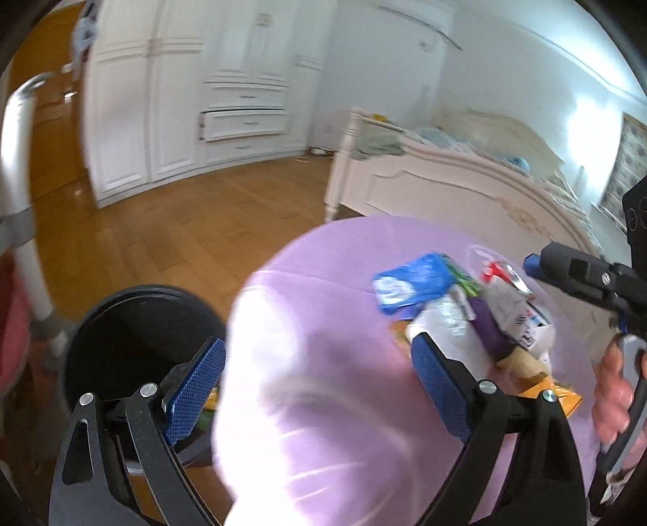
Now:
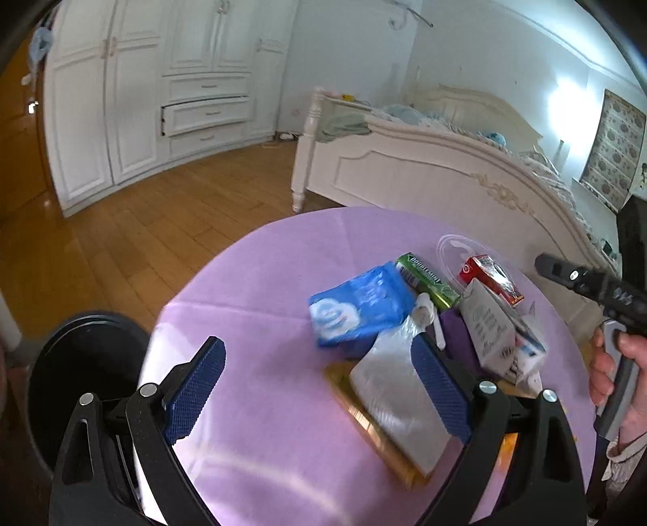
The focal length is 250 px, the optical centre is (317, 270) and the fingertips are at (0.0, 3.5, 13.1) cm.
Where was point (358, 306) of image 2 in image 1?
[411, 283]
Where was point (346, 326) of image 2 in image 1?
[403, 296]
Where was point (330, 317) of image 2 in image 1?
[390, 289]
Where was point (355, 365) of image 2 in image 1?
[407, 325]
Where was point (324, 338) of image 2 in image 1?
[386, 304]
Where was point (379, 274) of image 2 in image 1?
[427, 261]
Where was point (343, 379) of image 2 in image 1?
[401, 333]
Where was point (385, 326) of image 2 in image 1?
[432, 296]
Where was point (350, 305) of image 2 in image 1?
[405, 282]
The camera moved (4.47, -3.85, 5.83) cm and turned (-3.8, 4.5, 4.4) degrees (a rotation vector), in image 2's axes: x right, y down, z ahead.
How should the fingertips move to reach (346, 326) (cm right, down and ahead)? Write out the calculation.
Same point in image 1: (403, 296)
Lens distortion: small
Without the rotation = (403, 296) rotated by (3.8, -4.5, -4.4) degrees = (382, 273)
Disparity in y = 273 - 326 = -53 px
Pixels from centre = 273 - 270 = 3 px
Depth = (focal length * move down - pixels from centre * move ahead) / disparity = (250 * (-3.85) - 3 * 5.83) / (-53) = (-962.5 - 17.49) / (-53) = -979.99 / (-53) = 18.5 cm
Right of the camera: about 2.2 cm
Down from the camera: about 4.3 cm
Offset = (right, down, depth) - fingertips = (2.2, 4.3, 18.5) - (0.0, 3.5, 13.1) = (2.2, 0.8, 5.4) cm
Is that point where the fingertips would close? no
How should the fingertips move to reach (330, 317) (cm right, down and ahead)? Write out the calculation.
Same point in image 1: (390, 289)
Lens distortion: small
Without the rotation = (390, 289) rotated by (3.8, -4.5, -4.4) degrees = (370, 267)
Disparity in y = 267 - 317 = -50 px
Pixels from centre = 267 - 270 = -3 px
Depth = (focal length * move down - pixels from centre * move ahead) / disparity = (250 * (-3.85) - (-3) * 5.83) / (-50) = (-962.5 - (-17.49)) / (-50) = -945.01 / (-50) = 18.9 cm
Right of the camera = (x - centre x) * depth / focal length = (330 - 317) * 18.9 / 250 = 1.0 cm
Down from the camera = (y - centre y) * depth / focal length = (317 - 270) * 18.9 / 250 = 3.6 cm
Offset = (right, down, depth) - fingertips = (1.0, 3.6, 18.9) - (0.0, 3.5, 13.1) = (1.0, 0.1, 5.8) cm
Is that point where the fingertips would close? no
